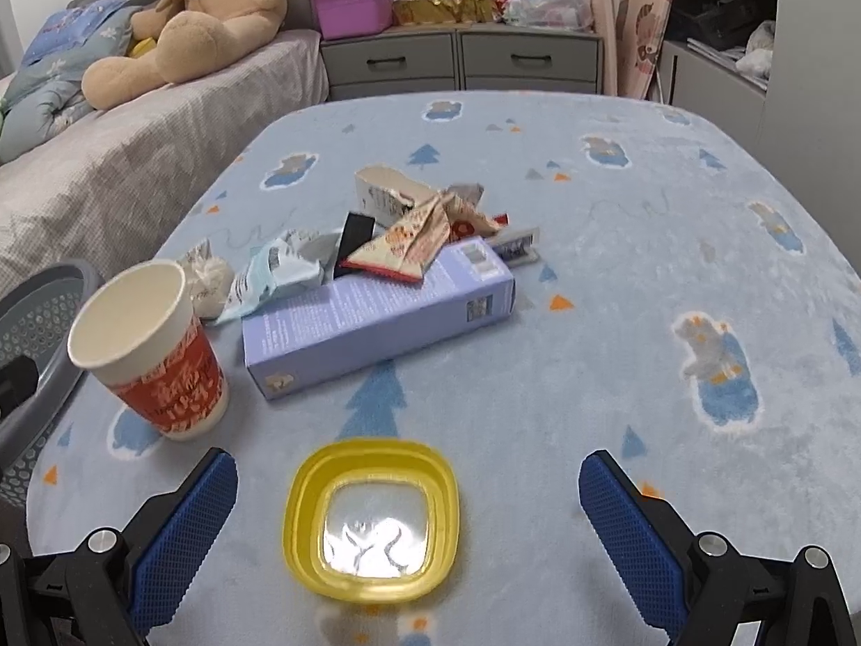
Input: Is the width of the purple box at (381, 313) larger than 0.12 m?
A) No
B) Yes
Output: A
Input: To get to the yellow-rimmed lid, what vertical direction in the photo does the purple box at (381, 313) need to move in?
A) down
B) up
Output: A
